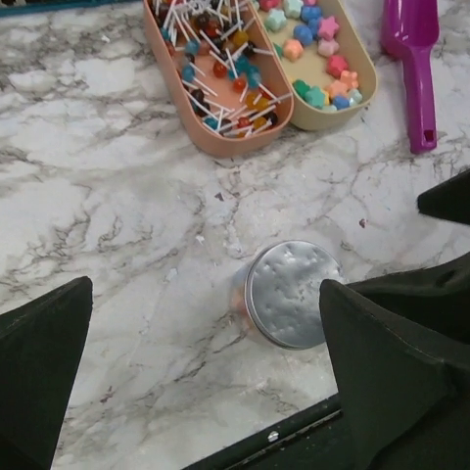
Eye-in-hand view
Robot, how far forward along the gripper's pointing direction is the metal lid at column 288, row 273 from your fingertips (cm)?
I'd say 8.8 cm.

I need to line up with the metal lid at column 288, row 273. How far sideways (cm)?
5.7 cm to the right or so.

